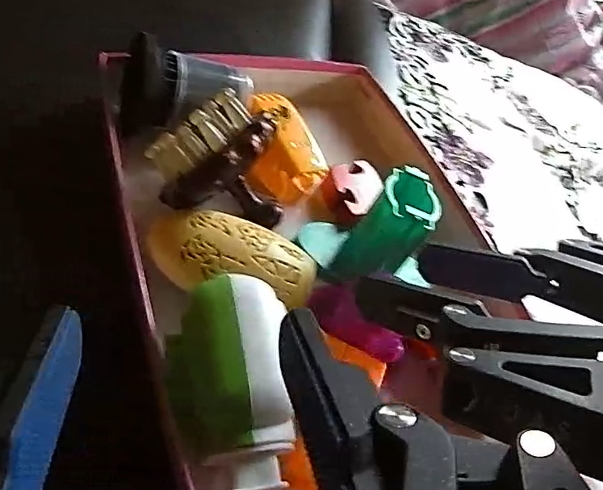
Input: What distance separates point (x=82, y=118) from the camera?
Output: The camera is 27 centimeters from point (x=82, y=118).
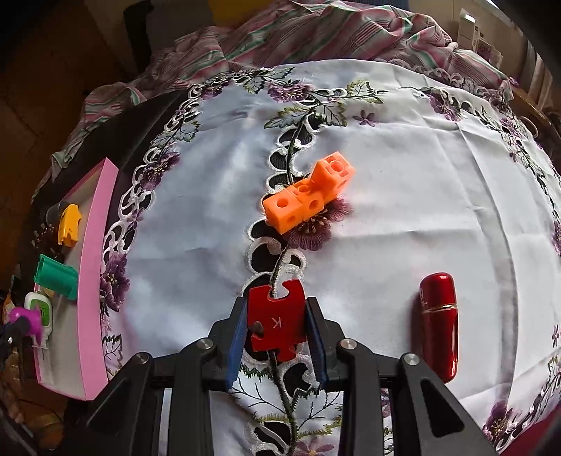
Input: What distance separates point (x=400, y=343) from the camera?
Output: The camera is 11 centimeters from point (x=400, y=343).
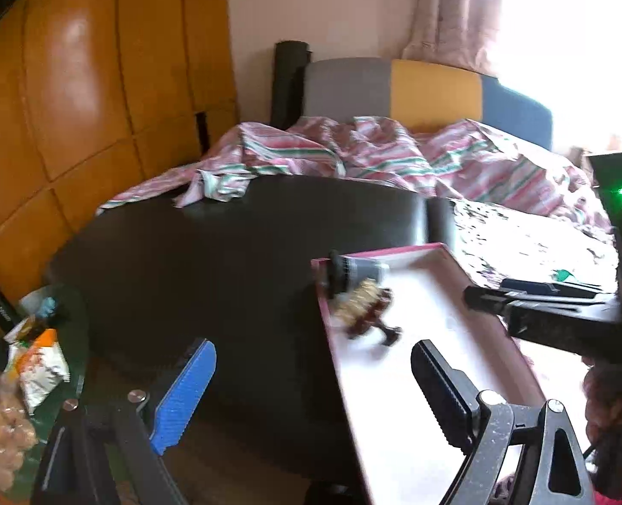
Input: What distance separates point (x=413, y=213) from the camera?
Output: The camera is 49 centimeters from point (x=413, y=213).
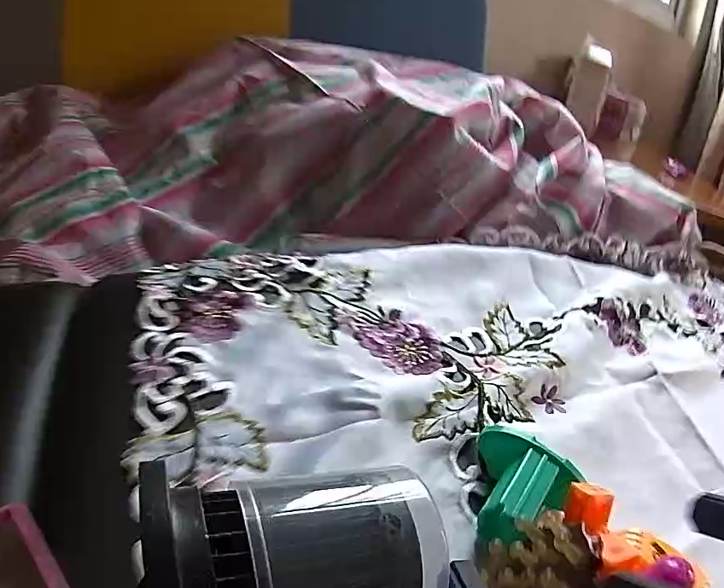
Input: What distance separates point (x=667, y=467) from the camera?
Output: The camera is 33 centimeters from point (x=667, y=467).
